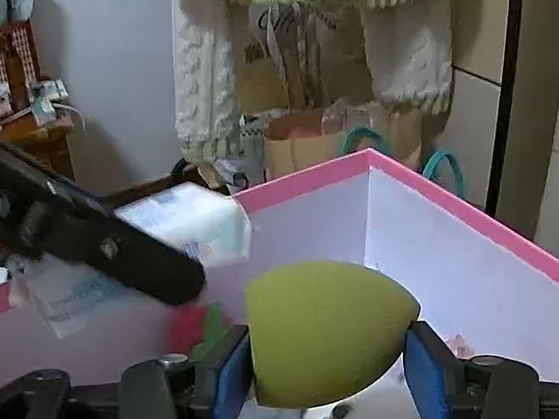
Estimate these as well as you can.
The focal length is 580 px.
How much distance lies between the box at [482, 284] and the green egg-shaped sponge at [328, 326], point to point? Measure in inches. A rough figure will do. 8 in
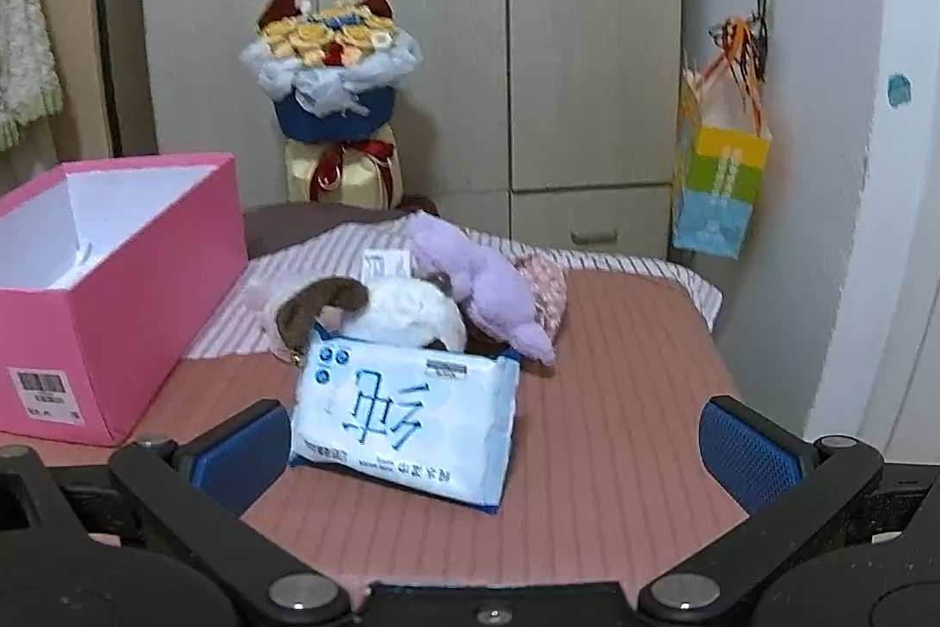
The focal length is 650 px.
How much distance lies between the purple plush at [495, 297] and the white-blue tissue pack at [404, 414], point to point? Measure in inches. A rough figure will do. 4 in
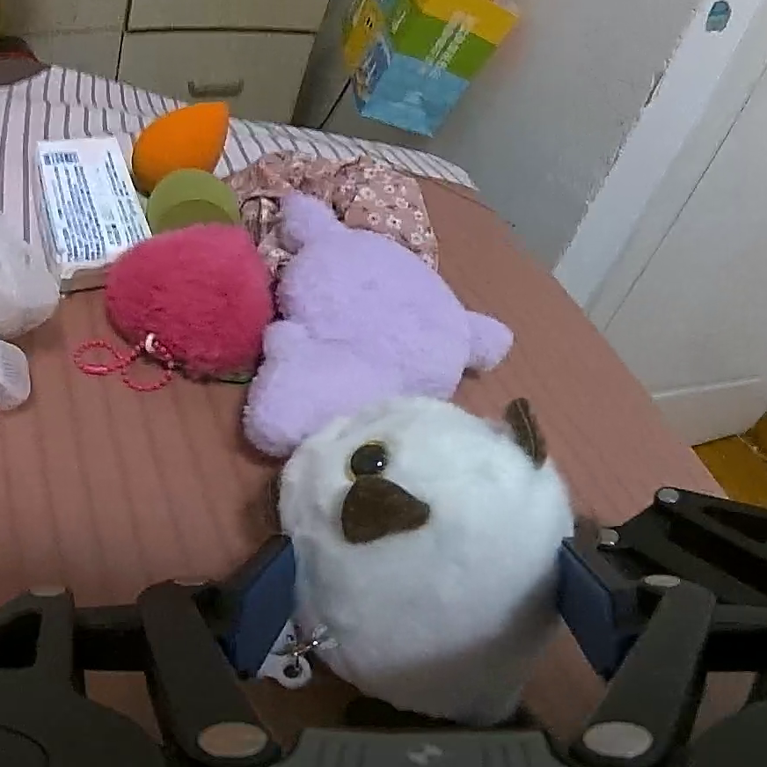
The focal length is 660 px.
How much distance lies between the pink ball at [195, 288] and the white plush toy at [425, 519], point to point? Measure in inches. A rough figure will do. 5 in
